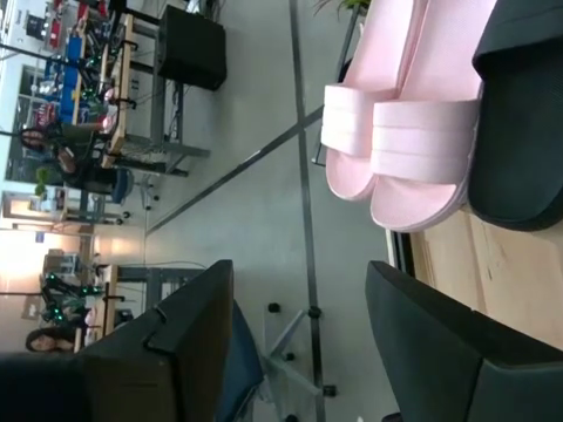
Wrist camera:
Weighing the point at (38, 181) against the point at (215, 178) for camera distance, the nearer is the point at (215, 178).
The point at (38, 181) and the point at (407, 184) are 15 feet apart.
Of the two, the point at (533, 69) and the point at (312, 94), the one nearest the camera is the point at (533, 69).
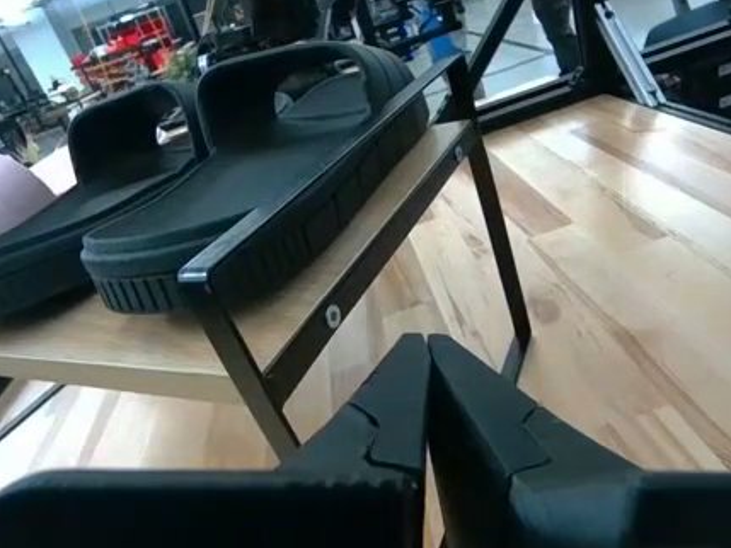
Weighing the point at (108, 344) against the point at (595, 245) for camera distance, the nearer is the point at (108, 344).
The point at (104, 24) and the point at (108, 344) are 16 feet apart.
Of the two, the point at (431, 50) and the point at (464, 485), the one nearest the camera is the point at (464, 485).
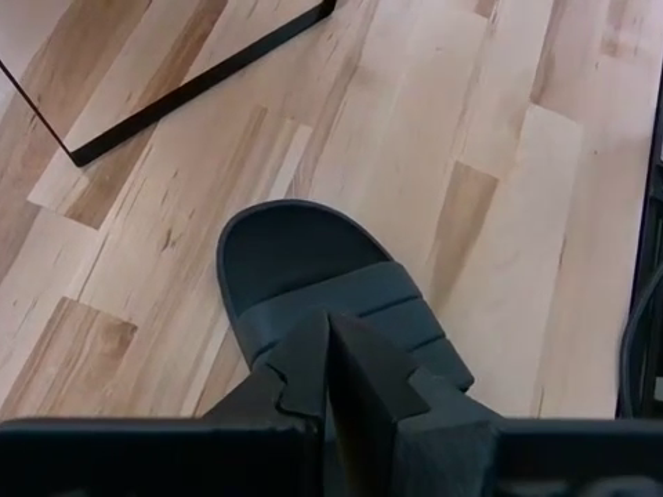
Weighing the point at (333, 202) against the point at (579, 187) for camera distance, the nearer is the point at (333, 202).
